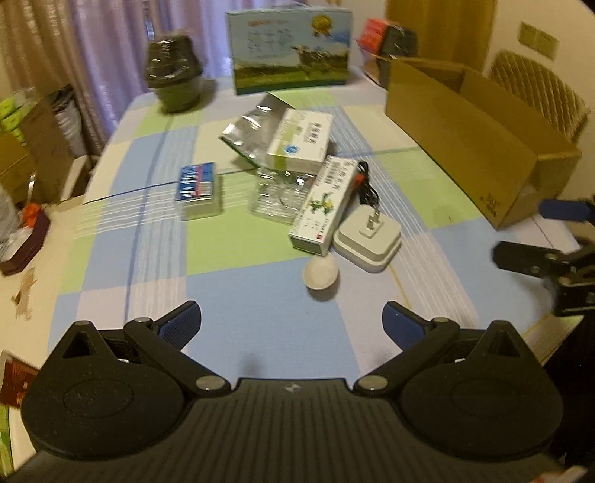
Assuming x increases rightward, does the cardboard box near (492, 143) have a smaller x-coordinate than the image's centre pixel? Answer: no
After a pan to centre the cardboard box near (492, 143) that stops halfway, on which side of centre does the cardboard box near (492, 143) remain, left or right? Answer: right
